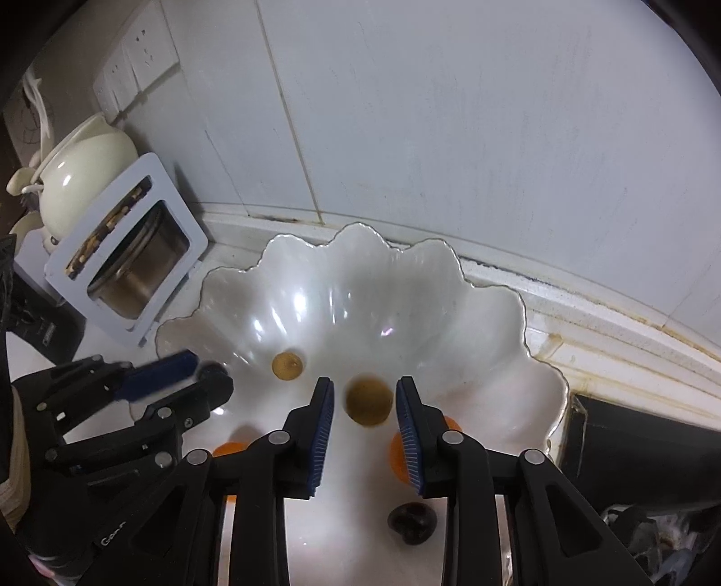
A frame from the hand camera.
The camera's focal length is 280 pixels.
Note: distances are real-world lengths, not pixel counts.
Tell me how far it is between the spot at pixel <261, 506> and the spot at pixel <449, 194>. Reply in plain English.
Straight-line distance, the spot at pixel <261, 506> to the spot at pixel <449, 194>: 192mm.
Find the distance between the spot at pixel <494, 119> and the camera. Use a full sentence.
From the viewpoint of this photo, the spot at pixel <494, 119> is 113mm away.
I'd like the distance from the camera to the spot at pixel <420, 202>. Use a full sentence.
Measured from the camera, the spot at pixel <420, 202> is 187mm away.
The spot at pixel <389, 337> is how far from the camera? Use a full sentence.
The depth of the spot at pixel <389, 337> is 213mm.
